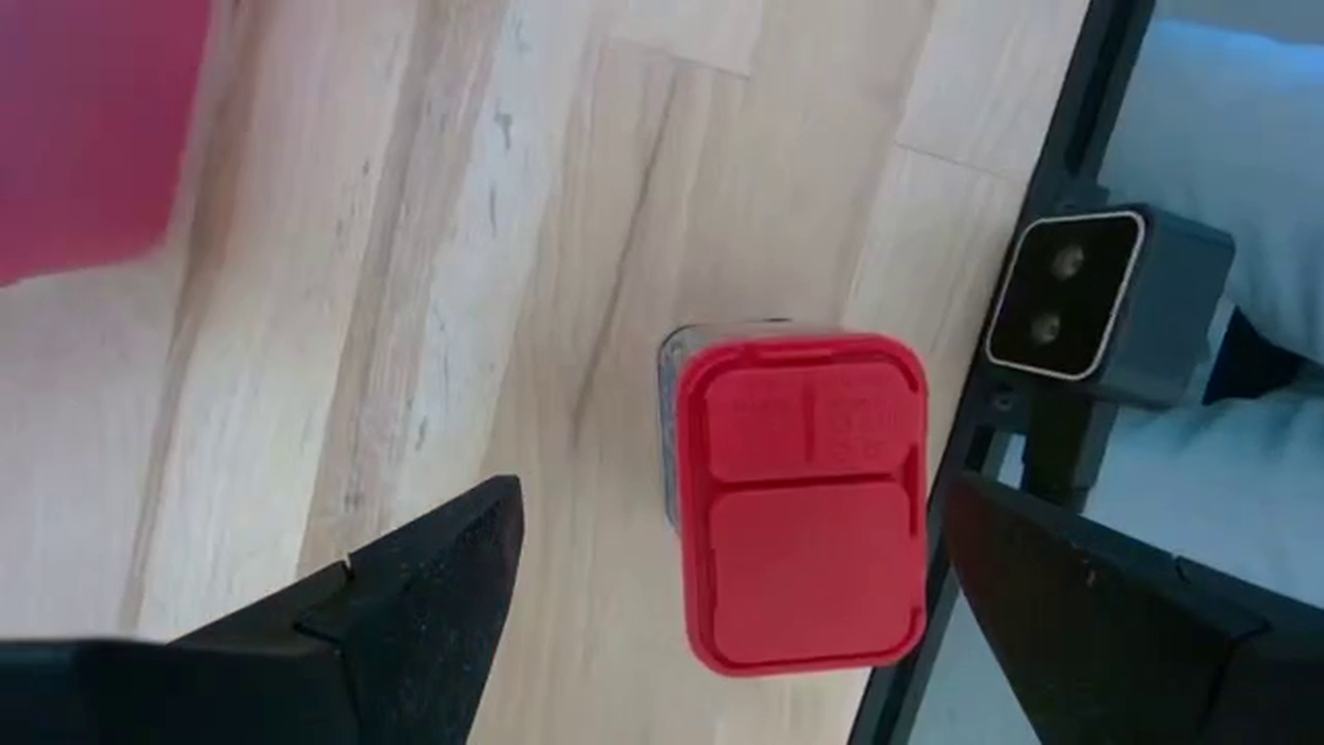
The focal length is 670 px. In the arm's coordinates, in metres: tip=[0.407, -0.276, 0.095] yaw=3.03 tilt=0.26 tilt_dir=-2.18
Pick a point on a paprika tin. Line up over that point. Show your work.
Paprika tin: pixel (799, 497)
Going straight down, the gripper lands at: (712, 472)
Offset right in the image ≈ 0.017 m
Offset up in the image ≈ -0.005 m
Image right, in the arm's axes = (cos(yaw), sin(yaw)) = (cos(3.03), sin(3.03)) = (-0.994, 0.111)
Image up, in the arm's axes = (-sin(yaw), cos(yaw)) = (-0.111, -0.994)
Move = offset right × image right + offset up × image up = 0.017 × (-0.994, 0.111) + (-0.005) × (-0.111, -0.994) = (-0.016, 0.007) m
Goal = tip + move = (0.407, -0.276) + (-0.016, 0.007) = (0.391, -0.269) m
Distance to move = √((-0.016)² + 0.007²) = 0.017 m
Lined up before moving (within 0.02 m)? 0.017 < 0.02, so yes
